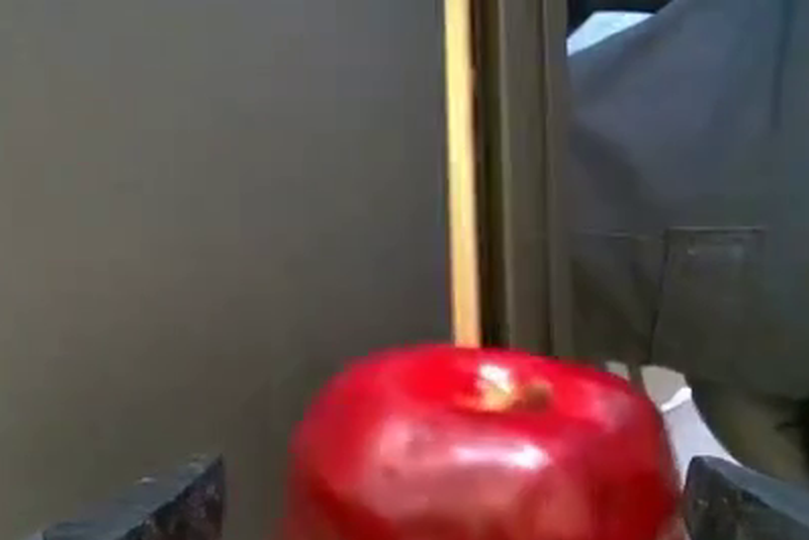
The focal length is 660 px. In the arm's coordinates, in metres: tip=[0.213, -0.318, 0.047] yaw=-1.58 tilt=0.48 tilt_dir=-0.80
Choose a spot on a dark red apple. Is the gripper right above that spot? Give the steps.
Dark red apple: at (480, 526)
Where the gripper would land: (434, 485)
Gap right in the image ≈ -0.002 m
Gap up in the image ≈ -0.002 m
Image right, in the arm's axes = (cos(yaw), sin(yaw)) = (cos(-1.58), sin(-1.58)) = (-0.009, -1.000)
Image up, in the arm's axes = (-sin(yaw), cos(yaw)) = (1.000, -0.009)
Move = gap right × image right + gap up × image up = -0.002 × (-0.009, -1.000) + (-0.002) × (1.000, -0.009) = (-0.002, 0.002) m
Goal = tip + move = (0.213, -0.318) + (-0.002, 0.002) = (0.211, -0.316) m
Distance to move = √((-0.002)² + 0.002²) = 0.003 m
Lined up (within 0.02 m)? 0.003 < 0.02, so yes
